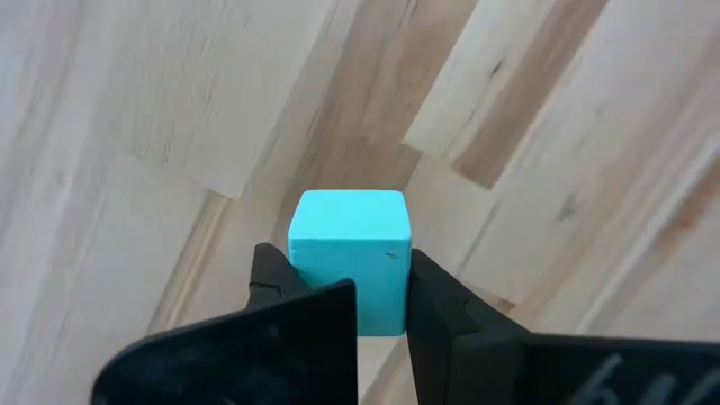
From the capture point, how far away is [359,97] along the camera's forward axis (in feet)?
0.421

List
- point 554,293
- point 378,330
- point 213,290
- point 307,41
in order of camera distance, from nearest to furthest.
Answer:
point 378,330 → point 307,41 → point 213,290 → point 554,293

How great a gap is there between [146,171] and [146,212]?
1.5 cm

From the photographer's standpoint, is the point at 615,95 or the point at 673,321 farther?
the point at 673,321

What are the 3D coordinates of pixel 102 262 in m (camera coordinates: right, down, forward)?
(-0.094, 0.021, 0.131)

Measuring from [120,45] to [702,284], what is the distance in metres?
0.271

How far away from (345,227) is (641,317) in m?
0.180

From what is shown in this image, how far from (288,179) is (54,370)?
0.119 metres

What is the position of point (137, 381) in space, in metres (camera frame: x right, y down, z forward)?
(-0.024, 0.019, 0.039)

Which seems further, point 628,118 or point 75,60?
point 628,118

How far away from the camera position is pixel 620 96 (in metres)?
0.144

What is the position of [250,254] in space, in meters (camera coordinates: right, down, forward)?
(-0.043, 0.019, 0.139)

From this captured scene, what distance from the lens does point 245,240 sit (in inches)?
5.41

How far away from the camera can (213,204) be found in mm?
131

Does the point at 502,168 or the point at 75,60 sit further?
the point at 502,168

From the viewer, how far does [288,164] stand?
0.431 feet

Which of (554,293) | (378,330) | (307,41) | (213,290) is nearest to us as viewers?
(378,330)

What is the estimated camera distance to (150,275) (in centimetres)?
13.5

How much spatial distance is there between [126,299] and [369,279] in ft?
0.341

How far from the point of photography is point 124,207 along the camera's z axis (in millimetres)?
127

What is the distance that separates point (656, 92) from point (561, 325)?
0.111 meters

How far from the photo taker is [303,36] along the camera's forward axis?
0.392 feet

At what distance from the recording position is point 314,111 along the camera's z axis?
127mm
